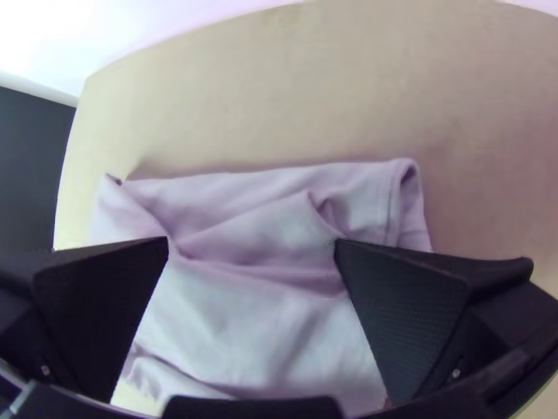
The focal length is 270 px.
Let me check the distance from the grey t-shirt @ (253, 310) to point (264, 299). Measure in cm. 0.8
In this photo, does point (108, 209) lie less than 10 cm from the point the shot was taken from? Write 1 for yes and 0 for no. 0
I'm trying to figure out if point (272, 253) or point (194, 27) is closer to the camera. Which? point (272, 253)
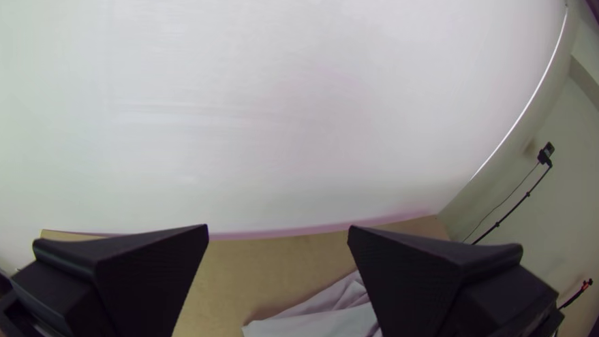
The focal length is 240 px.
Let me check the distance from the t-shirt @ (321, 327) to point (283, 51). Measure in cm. 45.4
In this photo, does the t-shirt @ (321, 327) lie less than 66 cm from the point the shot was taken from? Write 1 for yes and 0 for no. 1
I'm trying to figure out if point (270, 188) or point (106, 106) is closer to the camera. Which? point (106, 106)
